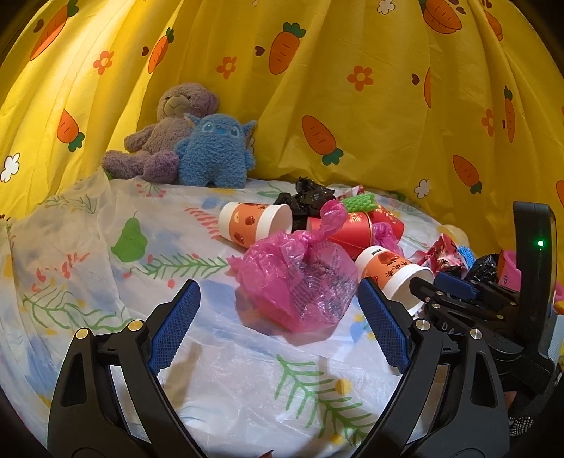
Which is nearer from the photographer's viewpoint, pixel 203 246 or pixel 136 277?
pixel 136 277

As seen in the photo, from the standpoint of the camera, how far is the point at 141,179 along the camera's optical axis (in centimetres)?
40.1

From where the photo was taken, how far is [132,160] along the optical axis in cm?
42.4

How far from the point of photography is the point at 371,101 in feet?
1.568

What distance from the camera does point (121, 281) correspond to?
0.171 meters

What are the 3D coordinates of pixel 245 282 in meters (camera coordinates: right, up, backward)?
(-0.026, -0.044, -0.159)

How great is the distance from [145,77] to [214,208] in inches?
20.04

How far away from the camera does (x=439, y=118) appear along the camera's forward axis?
1.622 ft

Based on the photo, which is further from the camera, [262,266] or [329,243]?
[329,243]

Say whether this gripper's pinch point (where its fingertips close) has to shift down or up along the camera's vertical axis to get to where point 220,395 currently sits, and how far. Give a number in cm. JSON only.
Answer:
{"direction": "down", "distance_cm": 7.8}

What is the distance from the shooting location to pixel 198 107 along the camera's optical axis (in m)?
0.531

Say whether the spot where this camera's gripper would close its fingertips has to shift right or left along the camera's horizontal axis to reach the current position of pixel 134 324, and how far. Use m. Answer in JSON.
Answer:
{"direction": "left", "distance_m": 0.058}

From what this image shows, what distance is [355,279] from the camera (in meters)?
0.185

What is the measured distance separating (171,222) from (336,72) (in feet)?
1.899

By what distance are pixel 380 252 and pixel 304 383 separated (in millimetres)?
163

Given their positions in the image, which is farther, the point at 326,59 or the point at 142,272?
the point at 326,59

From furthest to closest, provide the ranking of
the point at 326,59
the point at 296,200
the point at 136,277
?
the point at 326,59
the point at 296,200
the point at 136,277

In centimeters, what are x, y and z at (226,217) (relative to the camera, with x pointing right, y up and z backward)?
(-6.8, 0.9, -27.0)

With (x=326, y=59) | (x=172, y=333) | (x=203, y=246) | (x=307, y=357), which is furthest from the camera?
(x=326, y=59)

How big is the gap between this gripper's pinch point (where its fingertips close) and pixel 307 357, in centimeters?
7.0

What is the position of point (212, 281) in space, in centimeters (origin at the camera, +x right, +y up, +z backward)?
(-7.0, -5.9, -21.2)

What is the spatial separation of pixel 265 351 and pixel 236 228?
15.5cm

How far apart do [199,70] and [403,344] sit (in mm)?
778

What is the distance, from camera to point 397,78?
0.403 metres

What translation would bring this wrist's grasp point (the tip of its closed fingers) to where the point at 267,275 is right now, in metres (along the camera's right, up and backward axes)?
(-0.009, -0.002, -0.023)

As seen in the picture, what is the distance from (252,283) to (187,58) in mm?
730

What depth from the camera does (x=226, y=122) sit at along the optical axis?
47.2 centimetres
